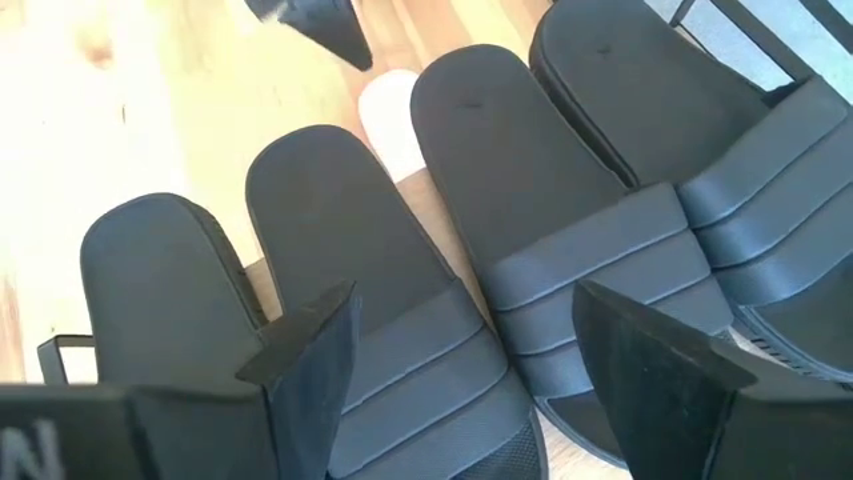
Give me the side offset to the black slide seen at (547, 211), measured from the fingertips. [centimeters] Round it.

Right 5 centimeters.

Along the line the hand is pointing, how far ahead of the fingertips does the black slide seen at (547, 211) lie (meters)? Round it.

~0.11 meters.

